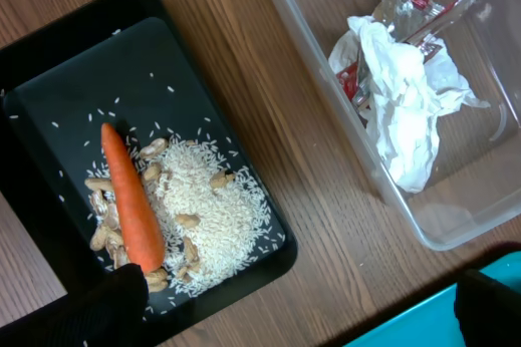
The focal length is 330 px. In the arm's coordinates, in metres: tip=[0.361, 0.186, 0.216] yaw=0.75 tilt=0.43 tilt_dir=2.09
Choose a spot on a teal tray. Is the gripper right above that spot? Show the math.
Teal tray: at (425, 326)
Where the gripper would land: (278, 192)
Offset right in the image ≈ 0.150 m
Offset up in the image ≈ -0.138 m
Image right, in the arm's axes = (cos(yaw), sin(yaw)) = (cos(0.75), sin(0.75)) = (0.732, 0.682)
Image up, in the arm's axes = (-sin(yaw), cos(yaw)) = (-0.682, 0.732)
Move = offset right × image right + offset up × image up = 0.150 × (0.732, 0.682) + (-0.138) × (-0.682, 0.732) = (0.204, 0.001) m
Goal = tip + move = (0.361, 0.186) + (0.204, 0.001) = (0.565, 0.187) m
Length of the move = √(0.204² + 0.001²) = 0.204 m
Lined up (within 0.02 m)? 0.204 ≥ 0.02, so no
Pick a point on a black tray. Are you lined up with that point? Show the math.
Black tray: at (58, 75)
Where the gripper would land: (278, 192)
Offset right in the image ≈ -0.198 m
Offset up in the image ≈ 0.107 m
Image right, in the arm's axes = (cos(yaw), sin(yaw)) = (cos(0.75), sin(0.75)) = (0.732, 0.682)
Image up, in the arm's axes = (-sin(yaw), cos(yaw)) = (-0.682, 0.732)
Move = offset right × image right + offset up × image up = -0.198 × (0.732, 0.682) + 0.107 × (-0.682, 0.732) = (-0.218, -0.057) m
Goal = tip + move = (0.361, 0.186) + (-0.218, -0.057) = (0.143, 0.129) m
Length of the move = √((-0.218)² + (-0.057)²) = 0.225 m
Lined up (within 0.02 m)? 0.225 ≥ 0.02, so no
